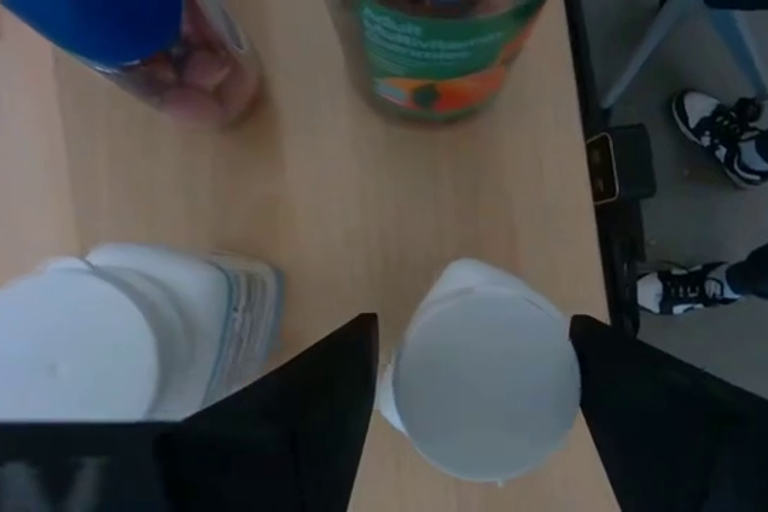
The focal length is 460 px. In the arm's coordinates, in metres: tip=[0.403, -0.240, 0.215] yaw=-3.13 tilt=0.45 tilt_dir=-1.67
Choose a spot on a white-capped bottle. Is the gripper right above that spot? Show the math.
White-capped bottle: pixel (488, 373)
Spot straight below the gripper: (482, 340)
Offset right in the picture ≈ -0.001 m
Offset up in the picture ≈ -0.005 m
Picture right, in the arm's axes = (cos(yaw), sin(yaw)) = (cos(-3.13), sin(-3.13)) = (-1.000, -0.012)
Picture up, in the arm's axes = (-sin(yaw), cos(yaw)) = (0.012, -1.000)
Move = offset right · picture right + offset up · picture up = -0.001 · (-1.000, -0.012) + (-0.005) · (0.012, -1.000) = (0.001, 0.005) m
New position = tip + move = (0.403, -0.240) + (0.001, 0.005) = (0.404, -0.235) m
Distance to move = √(0.001² + 0.005²) = 0.005 m
Lined up (within 0.02 m)? 0.005 < 0.02, so yes
